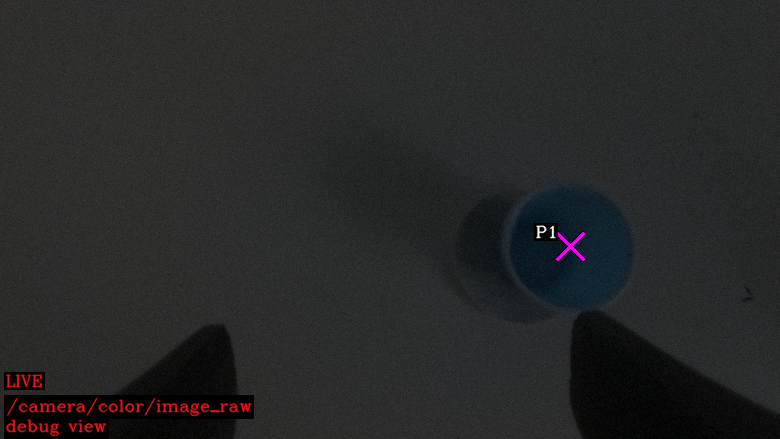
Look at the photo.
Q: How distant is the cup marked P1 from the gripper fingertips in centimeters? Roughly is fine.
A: 25
